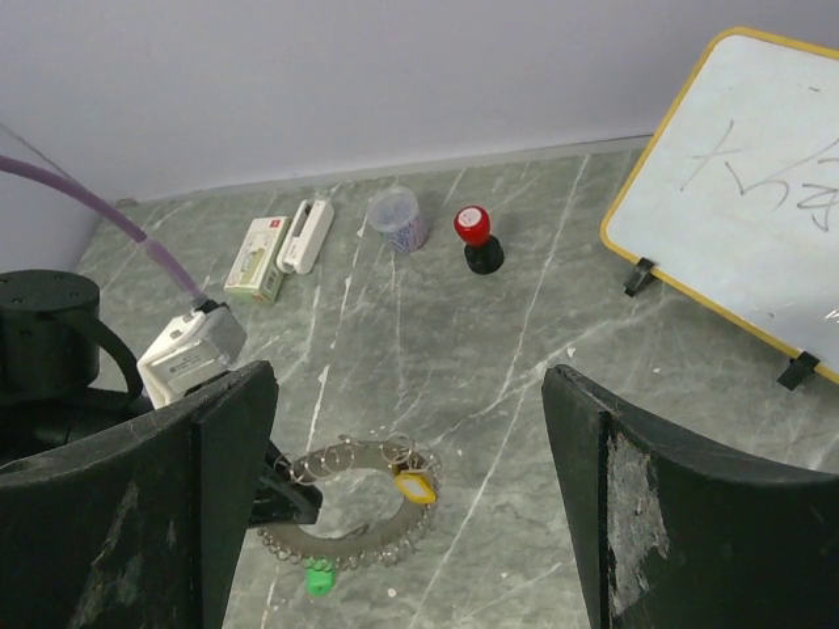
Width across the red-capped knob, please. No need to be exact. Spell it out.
Thirty-four millimetres
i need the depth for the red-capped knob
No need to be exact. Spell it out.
Five hundred ten millimetres
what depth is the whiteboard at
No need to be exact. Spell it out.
Four hundred thirty-eight millimetres
